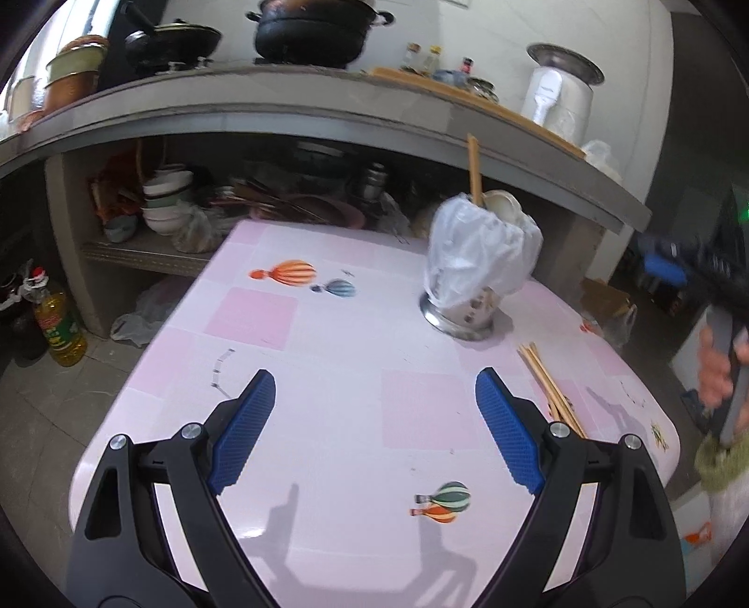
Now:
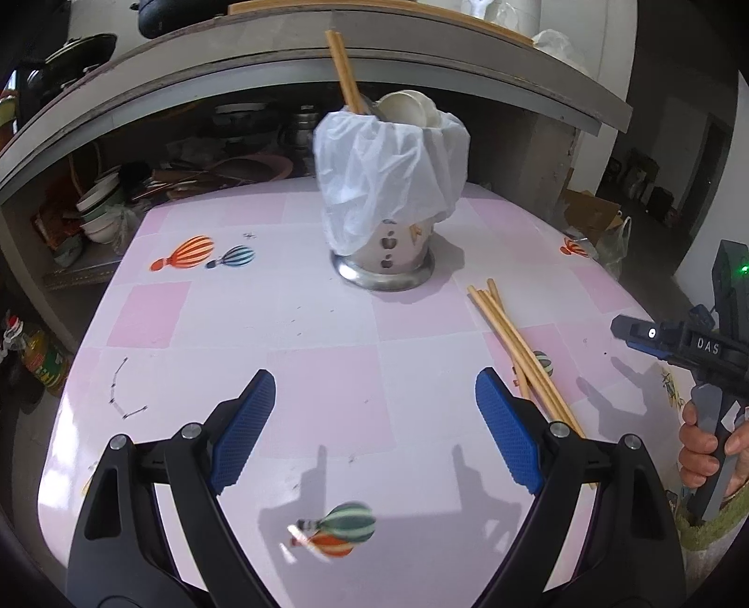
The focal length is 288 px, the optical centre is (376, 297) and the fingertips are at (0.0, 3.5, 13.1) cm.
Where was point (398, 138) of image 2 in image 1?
[508, 234]
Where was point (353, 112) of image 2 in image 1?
[476, 204]
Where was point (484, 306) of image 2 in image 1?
[531, 360]
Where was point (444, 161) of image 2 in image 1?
[528, 254]
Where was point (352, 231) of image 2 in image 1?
[457, 290]
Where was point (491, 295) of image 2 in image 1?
[534, 354]
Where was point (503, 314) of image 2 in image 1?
[543, 368]
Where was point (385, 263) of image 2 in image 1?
[468, 318]
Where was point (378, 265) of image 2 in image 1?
[462, 319]
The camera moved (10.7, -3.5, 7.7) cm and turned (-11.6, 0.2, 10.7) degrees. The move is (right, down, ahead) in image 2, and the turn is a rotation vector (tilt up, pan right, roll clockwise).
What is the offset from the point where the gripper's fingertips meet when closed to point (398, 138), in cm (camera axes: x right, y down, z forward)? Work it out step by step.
Same point in image 1: (508, 234)
Lens distortion: too large to triangulate
Depth by eye: about 18.6 cm
Right of the camera: about 1.6 cm
Down from the camera: about -11.5 cm
Offset = (right, down, depth) - fingertips = (1.6, -11.5, 18.6) - (0.0, 3.5, 13.1) = (1.6, -15.0, 5.5) cm
Between the fingers? no
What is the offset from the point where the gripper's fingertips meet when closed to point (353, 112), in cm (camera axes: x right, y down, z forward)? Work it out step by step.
Same point in image 1: (476, 204)
Lens distortion: too large to triangulate
Depth by eye: about 20.4 cm
Right of the camera: about -1.9 cm
Down from the camera: about -15.4 cm
Offset = (right, down, depth) - fingertips = (-1.9, -15.4, 20.4) - (0.0, 3.5, 13.1) = (-1.9, -18.9, 7.3) cm
Between the fingers? no
